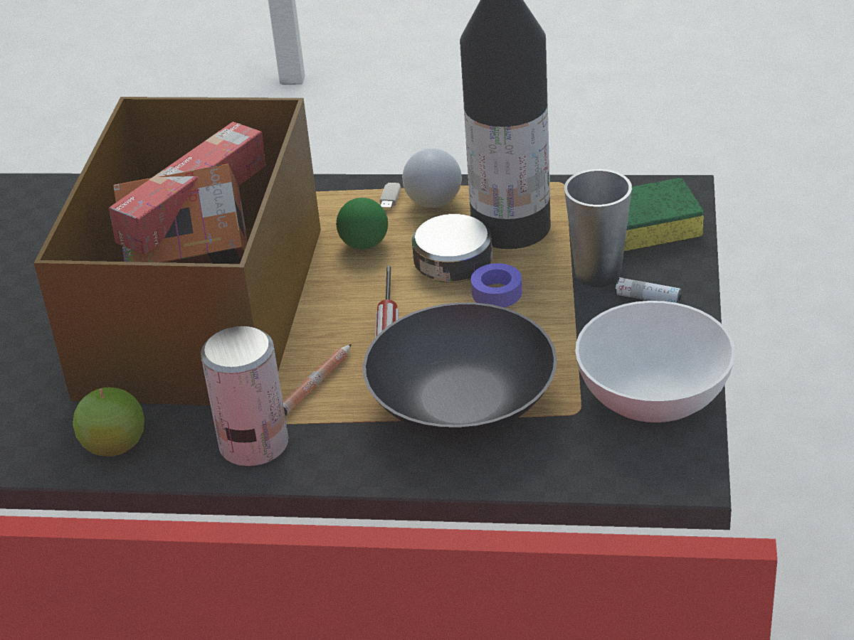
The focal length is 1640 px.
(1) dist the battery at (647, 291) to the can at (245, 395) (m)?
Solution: 0.45
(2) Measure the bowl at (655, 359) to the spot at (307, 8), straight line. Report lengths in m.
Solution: 2.13
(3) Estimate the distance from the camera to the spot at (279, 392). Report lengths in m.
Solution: 1.51
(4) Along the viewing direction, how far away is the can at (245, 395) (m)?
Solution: 1.48
